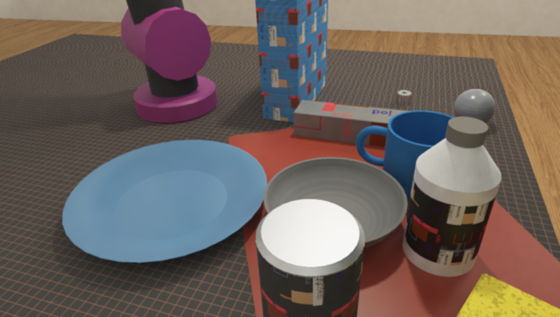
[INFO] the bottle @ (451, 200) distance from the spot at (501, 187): 0.200 m
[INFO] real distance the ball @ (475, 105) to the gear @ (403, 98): 0.127 m
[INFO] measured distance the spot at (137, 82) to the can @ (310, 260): 0.695 m
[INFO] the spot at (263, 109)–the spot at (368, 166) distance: 0.244 m
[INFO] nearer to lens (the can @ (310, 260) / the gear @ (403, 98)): the can
